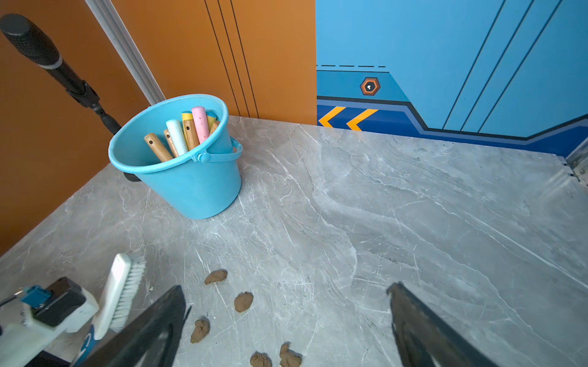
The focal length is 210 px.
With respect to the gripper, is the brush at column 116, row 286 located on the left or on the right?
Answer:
left
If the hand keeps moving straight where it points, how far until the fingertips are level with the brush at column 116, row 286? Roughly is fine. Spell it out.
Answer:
ten centimetres
